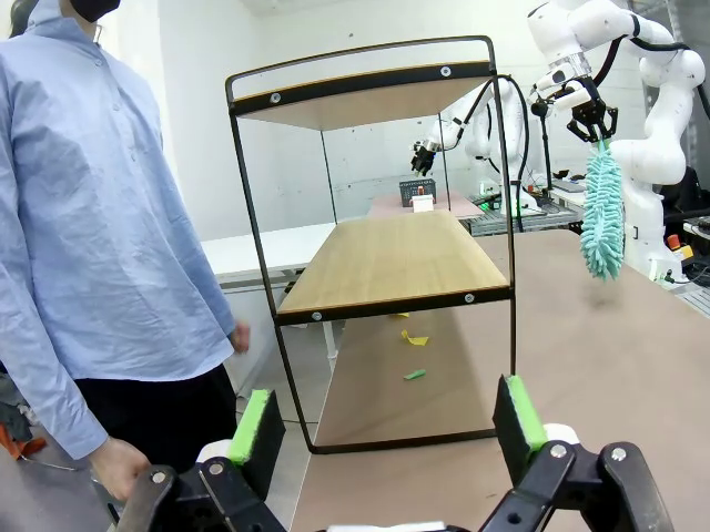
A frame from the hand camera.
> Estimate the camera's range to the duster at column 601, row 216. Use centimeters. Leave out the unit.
60.1
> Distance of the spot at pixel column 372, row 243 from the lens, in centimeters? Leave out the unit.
51.8
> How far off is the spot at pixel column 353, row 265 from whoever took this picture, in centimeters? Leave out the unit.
43.3
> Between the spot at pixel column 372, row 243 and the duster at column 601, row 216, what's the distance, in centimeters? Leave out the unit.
41.8
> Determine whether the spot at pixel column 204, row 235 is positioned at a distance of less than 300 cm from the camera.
yes
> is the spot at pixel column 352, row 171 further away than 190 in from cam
no
